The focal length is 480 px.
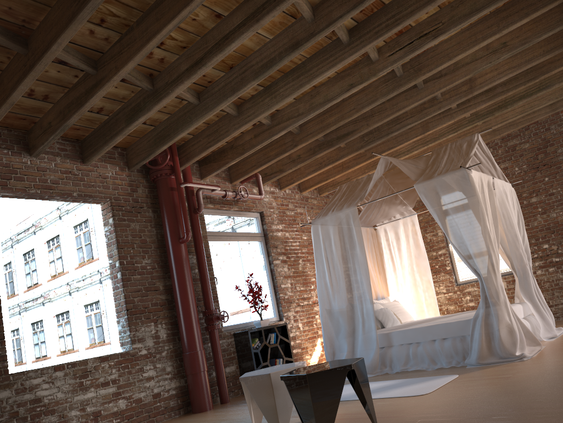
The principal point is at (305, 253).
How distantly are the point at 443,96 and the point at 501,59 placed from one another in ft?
3.57

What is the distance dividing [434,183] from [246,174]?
9.73 ft

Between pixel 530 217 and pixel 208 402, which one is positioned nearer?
pixel 208 402

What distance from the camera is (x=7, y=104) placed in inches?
165

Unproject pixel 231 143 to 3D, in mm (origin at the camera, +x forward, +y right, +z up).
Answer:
(6642, -1026, 1504)

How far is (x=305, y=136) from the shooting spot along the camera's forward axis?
6607mm

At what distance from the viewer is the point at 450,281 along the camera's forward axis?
29.8ft

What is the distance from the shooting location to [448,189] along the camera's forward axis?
544 cm

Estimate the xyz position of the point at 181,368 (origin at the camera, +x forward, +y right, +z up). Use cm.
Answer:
(602, -153, -142)

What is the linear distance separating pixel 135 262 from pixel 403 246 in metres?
4.11

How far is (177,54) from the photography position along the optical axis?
4524 mm

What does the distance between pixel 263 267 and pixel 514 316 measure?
3.90 m

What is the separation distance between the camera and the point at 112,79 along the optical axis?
4.20 m

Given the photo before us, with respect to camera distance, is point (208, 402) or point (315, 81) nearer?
point (315, 81)

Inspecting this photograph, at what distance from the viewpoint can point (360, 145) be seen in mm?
7433

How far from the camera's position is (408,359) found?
225 inches

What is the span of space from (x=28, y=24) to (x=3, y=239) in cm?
3461

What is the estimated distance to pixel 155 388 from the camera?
567 cm

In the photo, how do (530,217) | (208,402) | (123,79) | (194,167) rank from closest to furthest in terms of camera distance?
(123,79), (208,402), (194,167), (530,217)

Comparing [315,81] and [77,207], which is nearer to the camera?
[315,81]

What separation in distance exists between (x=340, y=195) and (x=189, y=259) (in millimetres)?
2285

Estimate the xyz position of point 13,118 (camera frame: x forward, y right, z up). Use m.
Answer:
(4.89, -2.95, 1.36)

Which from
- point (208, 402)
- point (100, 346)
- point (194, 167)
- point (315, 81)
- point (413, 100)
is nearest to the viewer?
point (315, 81)
